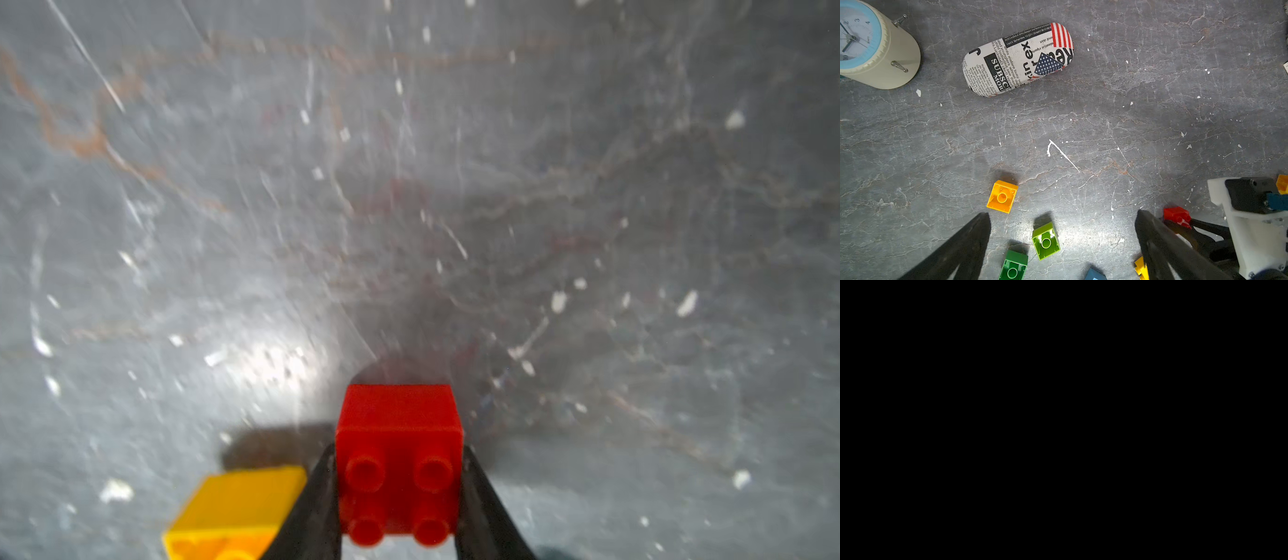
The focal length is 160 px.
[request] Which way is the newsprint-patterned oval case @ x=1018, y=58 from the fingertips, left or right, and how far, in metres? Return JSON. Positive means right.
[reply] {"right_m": -0.062}
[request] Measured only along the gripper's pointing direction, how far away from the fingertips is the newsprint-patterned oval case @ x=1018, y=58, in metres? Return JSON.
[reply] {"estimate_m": 0.171}
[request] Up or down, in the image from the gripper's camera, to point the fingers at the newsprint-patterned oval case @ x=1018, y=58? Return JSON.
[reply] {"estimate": "up"}
